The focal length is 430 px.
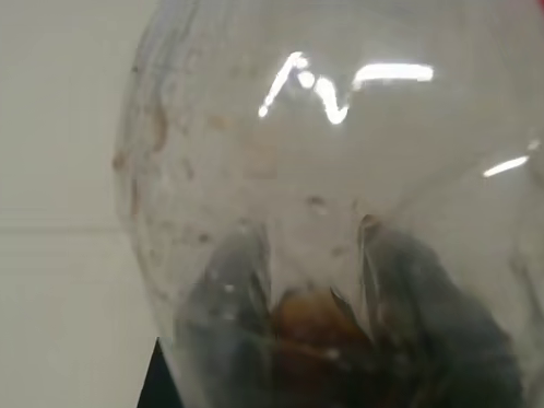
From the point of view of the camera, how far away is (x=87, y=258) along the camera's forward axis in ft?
0.58

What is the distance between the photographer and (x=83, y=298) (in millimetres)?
162

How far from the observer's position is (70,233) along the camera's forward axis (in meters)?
0.19

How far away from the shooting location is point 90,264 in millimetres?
174

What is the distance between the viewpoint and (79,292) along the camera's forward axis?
0.16 metres
